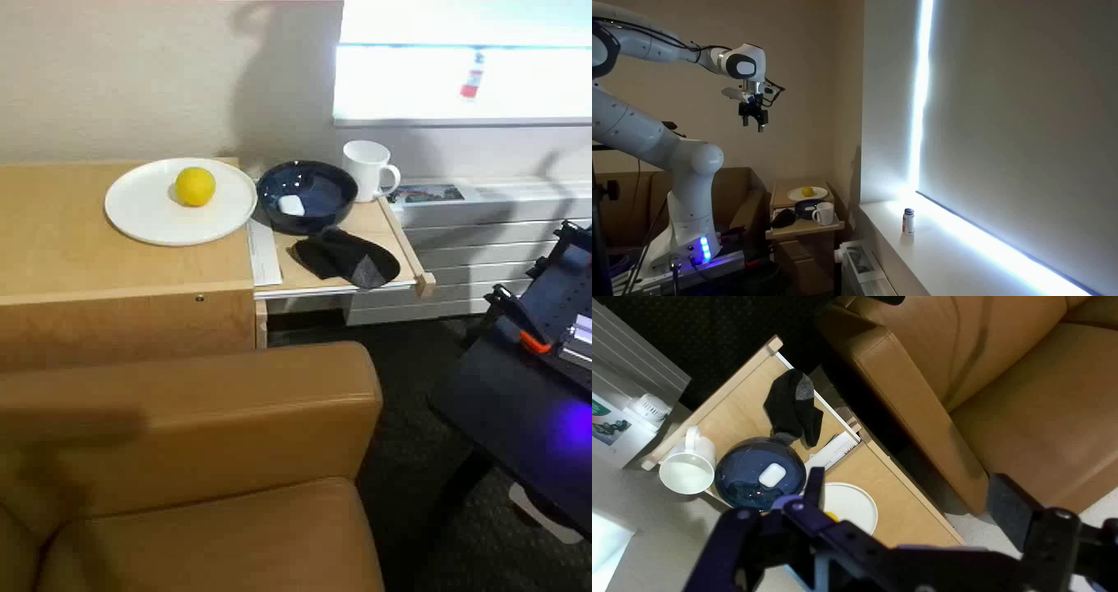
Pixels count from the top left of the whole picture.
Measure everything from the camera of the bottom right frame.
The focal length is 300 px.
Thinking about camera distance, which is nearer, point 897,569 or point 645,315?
point 897,569

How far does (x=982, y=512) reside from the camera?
36.79 inches

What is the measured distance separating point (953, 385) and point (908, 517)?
1.574 ft

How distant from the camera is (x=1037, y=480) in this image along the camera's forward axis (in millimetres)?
812

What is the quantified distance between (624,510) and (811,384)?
48.8 cm

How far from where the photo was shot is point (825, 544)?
0.090 metres

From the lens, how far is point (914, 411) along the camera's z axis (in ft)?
2.292

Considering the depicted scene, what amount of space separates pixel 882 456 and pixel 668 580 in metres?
0.537

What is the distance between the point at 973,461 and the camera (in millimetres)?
823

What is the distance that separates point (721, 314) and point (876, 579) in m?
1.295

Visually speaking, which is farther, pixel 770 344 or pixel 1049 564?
pixel 770 344

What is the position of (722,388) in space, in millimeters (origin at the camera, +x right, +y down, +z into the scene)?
(-265, -113, 602)

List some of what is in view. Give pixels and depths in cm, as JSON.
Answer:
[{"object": "open drawer", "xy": [733, 415], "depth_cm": 63.4}]

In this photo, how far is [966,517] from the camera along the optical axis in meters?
1.044

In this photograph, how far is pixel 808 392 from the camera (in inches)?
24.74

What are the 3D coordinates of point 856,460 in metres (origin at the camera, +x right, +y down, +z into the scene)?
(0.003, 0.034, 0.721)

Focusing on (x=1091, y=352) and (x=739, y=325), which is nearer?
(x=1091, y=352)

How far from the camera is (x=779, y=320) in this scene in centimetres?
120.4
